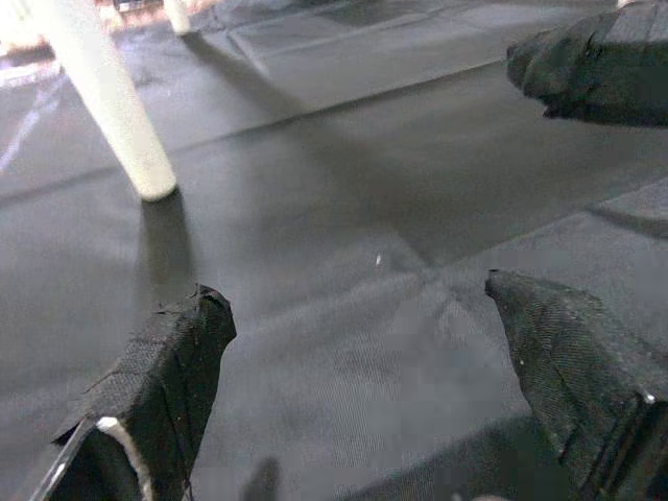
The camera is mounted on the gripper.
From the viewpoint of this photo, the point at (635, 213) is 22 cm away.
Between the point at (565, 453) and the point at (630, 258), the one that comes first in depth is the point at (565, 453).
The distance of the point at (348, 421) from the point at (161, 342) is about 10 cm.
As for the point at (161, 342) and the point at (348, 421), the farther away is the point at (348, 421).
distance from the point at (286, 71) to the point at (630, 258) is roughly 36 cm
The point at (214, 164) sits 31 cm from the camera.
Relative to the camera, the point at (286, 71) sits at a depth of 44 cm.
